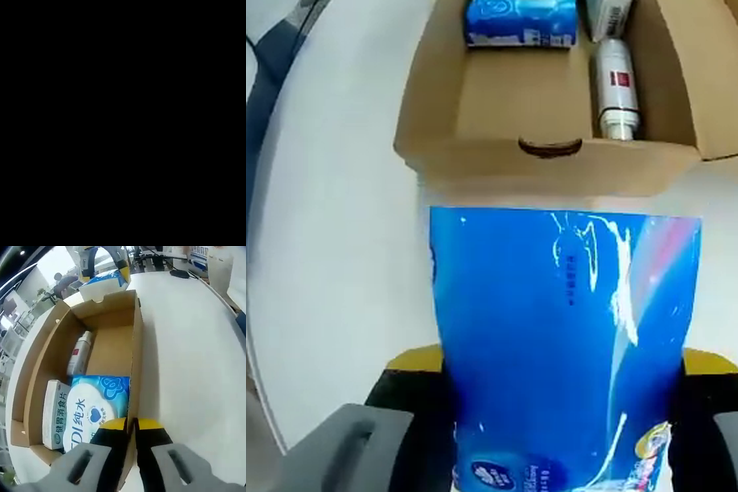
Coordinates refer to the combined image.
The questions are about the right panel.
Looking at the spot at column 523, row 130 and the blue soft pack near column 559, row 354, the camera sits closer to the blue soft pack near column 559, row 354.
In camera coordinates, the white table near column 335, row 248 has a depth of twenty-two centimetres.
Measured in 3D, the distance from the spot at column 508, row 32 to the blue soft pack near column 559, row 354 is twenty-four centimetres.
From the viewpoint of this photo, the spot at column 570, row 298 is eight centimetres away.
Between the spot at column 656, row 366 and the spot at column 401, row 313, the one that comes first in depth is the spot at column 656, row 366.
